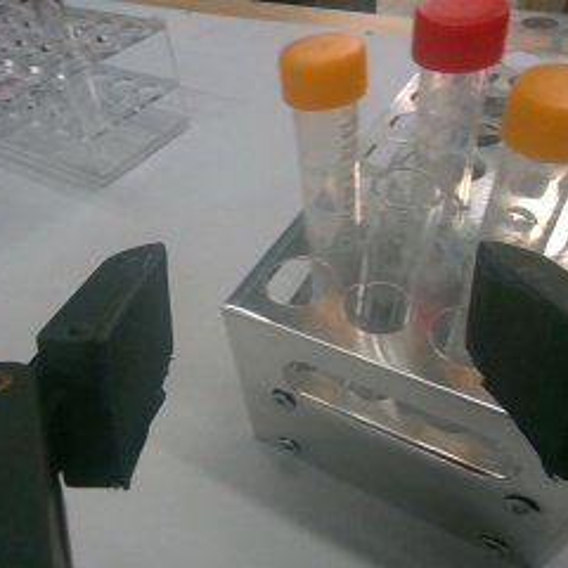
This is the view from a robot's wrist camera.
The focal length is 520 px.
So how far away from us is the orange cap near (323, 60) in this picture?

0.115 m

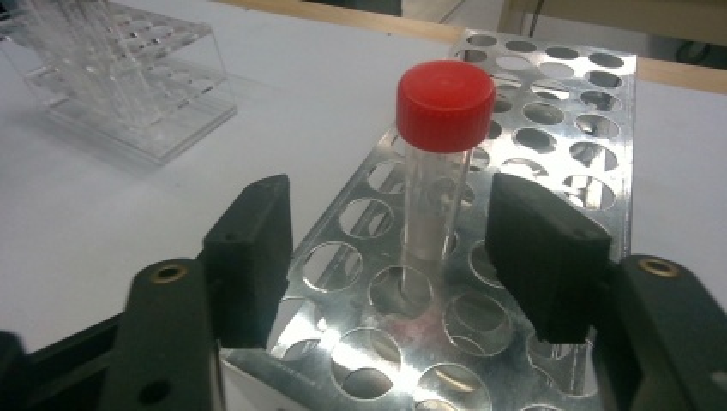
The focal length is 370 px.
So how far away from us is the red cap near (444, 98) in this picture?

0.076 m

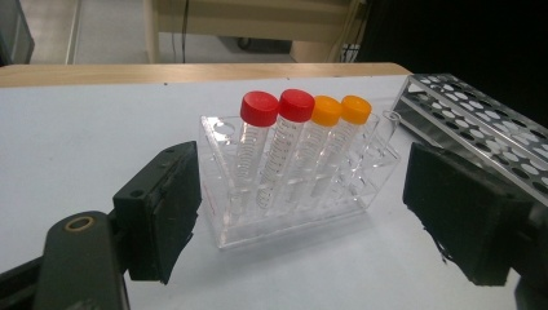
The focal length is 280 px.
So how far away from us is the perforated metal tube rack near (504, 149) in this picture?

0.325 m

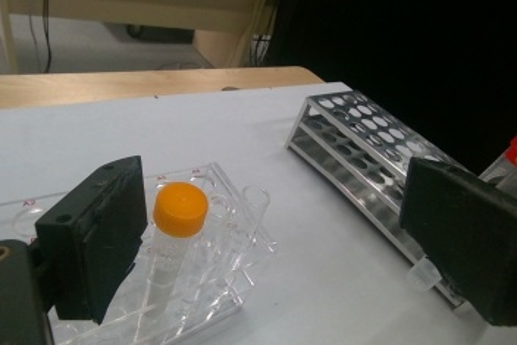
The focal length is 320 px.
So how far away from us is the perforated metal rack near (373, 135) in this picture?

0.332 m

